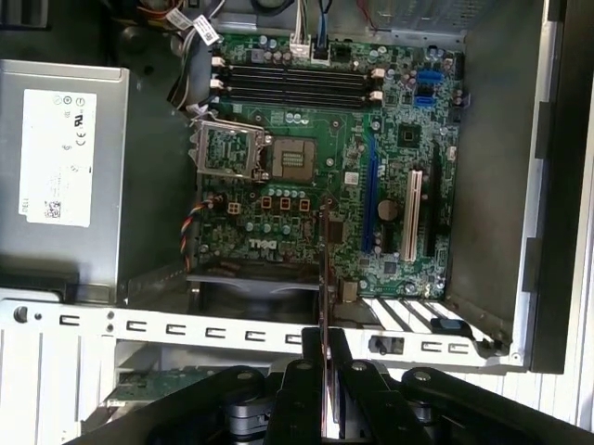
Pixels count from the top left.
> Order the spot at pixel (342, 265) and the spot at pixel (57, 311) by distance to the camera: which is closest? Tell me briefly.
the spot at pixel (57, 311)
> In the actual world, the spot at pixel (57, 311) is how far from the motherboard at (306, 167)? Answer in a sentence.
That's roughly 23.2cm.
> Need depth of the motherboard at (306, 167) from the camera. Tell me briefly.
Somewhere near 35.2cm.
